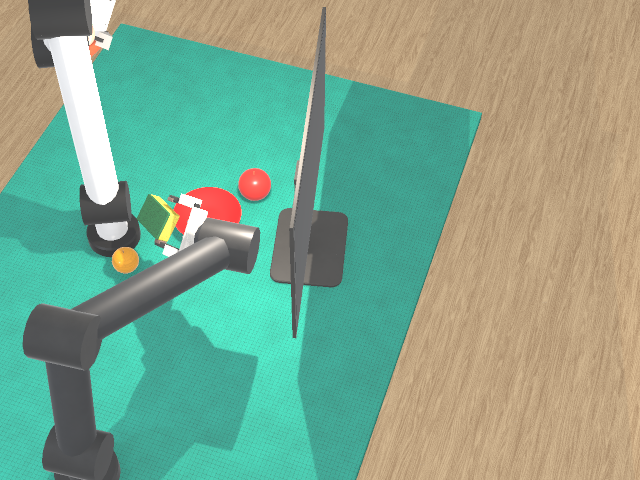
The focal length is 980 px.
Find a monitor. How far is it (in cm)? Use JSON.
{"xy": [324, 222], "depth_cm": 238.6}
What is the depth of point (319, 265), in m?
2.308
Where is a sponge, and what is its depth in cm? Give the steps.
Location: (158, 217)
Endpoints: (150, 233), (165, 202)
Size in the image = √((165 − 150)² + (233 − 202)²) = 34 px
Physical size ≈ 7.7 cm
Distance = focal length × physical size ÷ size in the image = 980 × 7.7 ÷ 34 = 221.9 cm
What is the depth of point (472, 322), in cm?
306.6
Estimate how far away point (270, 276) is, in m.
2.295
